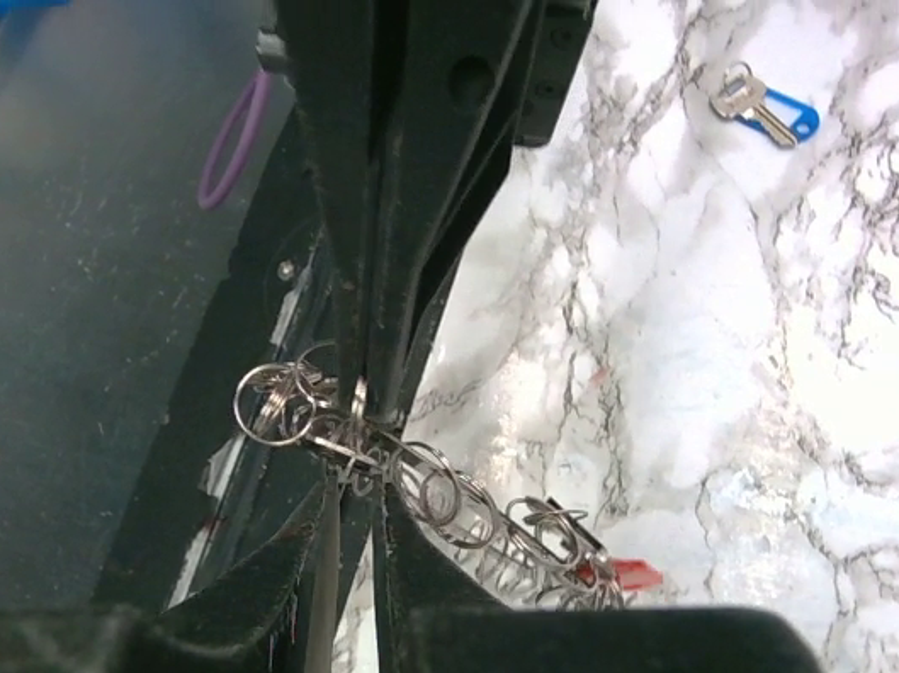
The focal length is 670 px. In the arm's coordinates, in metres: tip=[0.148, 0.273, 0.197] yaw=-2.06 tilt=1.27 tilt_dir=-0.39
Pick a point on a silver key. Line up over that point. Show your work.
Silver key: pixel (740, 97)
Going straight down, the gripper lands at: (493, 594)
Gap right in the image ~ 0.152 m
Gap up in the image ~ 0.249 m
Image right, in the arm's axes = (cos(yaw), sin(yaw)) = (cos(-2.06), sin(-2.06)) = (-0.470, -0.883)
Image up, in the arm's axes = (-sin(yaw), cos(yaw)) = (0.883, -0.470)
Move = gap right * image right + gap up * image up = 0.152 * (-0.470, -0.883) + 0.249 * (0.883, -0.470) = (0.148, -0.251) m
Target = tip + move = (0.148, 0.273) + (0.148, -0.251) = (0.296, 0.022) m
Length of the move = sqrt(0.148**2 + (-0.251)**2) = 0.291 m
Lined up already (within 0.02 m)? 0.291 >= 0.02, so no
